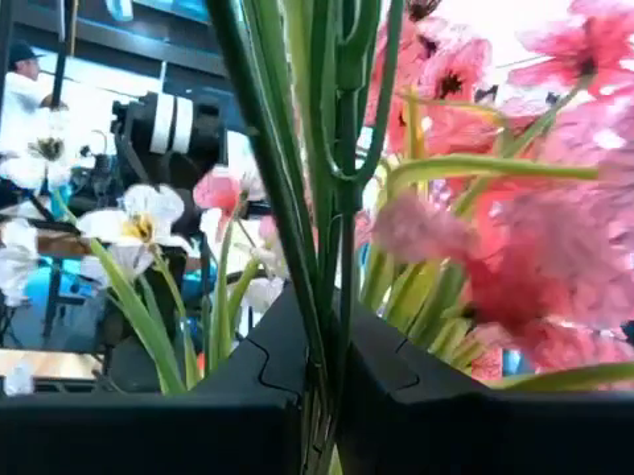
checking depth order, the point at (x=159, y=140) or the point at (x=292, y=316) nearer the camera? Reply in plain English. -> The point at (x=292, y=316) is the nearer one.
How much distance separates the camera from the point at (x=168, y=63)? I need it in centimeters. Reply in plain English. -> Its depth is about 384.2 centimeters.
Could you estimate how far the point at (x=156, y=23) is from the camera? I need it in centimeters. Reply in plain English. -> I'd say 378.5 centimeters.
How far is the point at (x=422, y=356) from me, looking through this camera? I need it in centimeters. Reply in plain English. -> It's about 7.0 centimeters away.
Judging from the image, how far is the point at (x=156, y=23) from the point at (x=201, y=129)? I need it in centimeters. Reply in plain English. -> ~415.1 centimeters
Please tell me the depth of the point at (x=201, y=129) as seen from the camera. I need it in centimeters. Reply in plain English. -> The point at (x=201, y=129) sits about 35.0 centimeters away.
